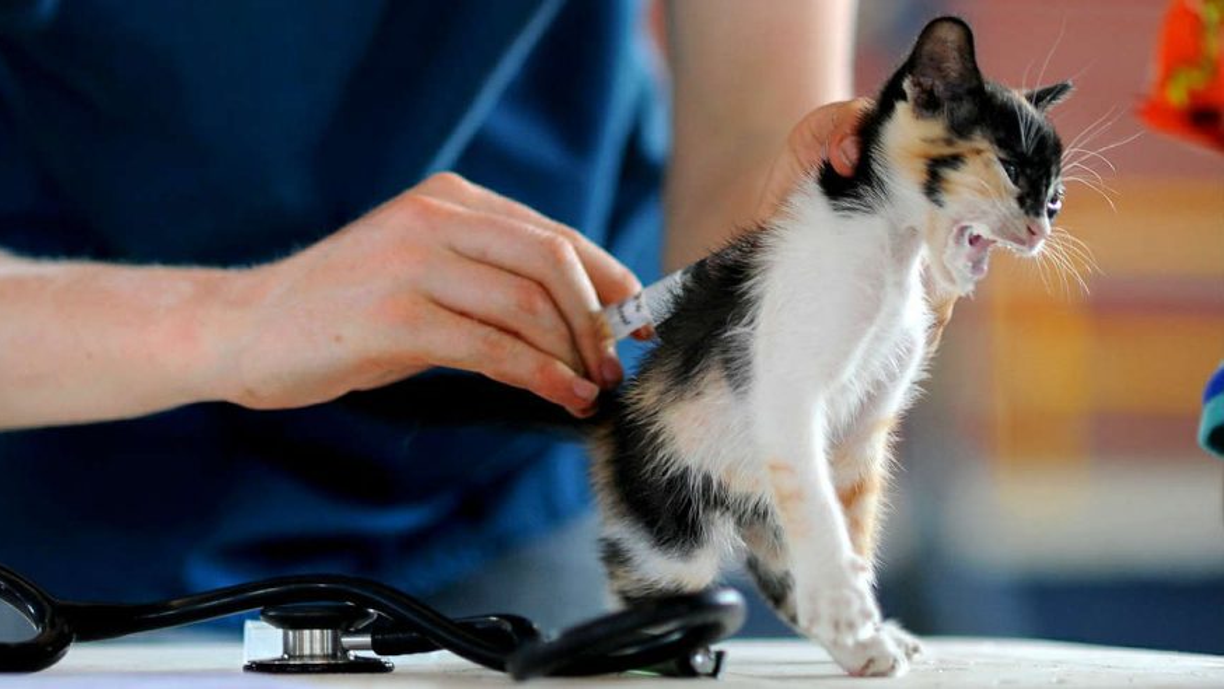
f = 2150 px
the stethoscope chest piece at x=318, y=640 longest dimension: 4.5 centimetres
